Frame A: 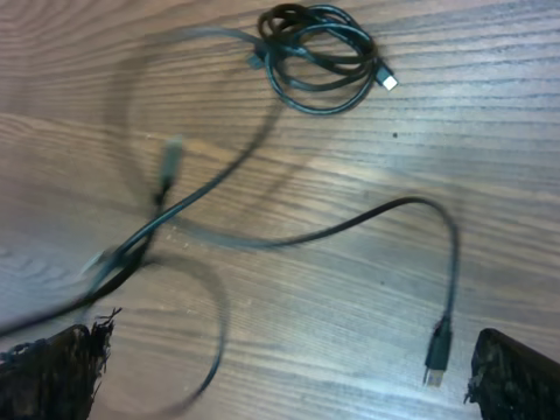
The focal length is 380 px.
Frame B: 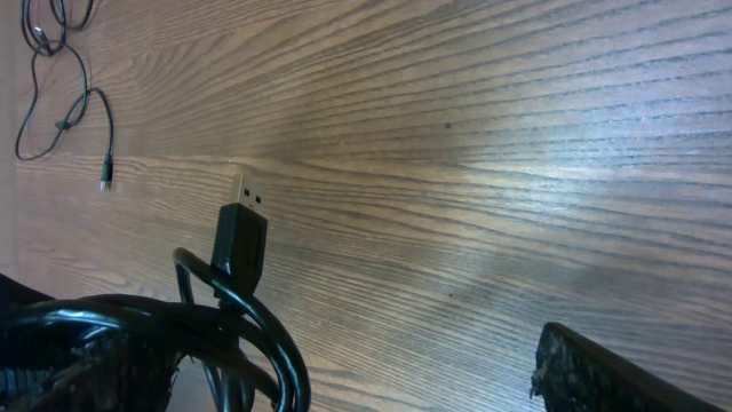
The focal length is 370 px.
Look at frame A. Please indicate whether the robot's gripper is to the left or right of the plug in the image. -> left
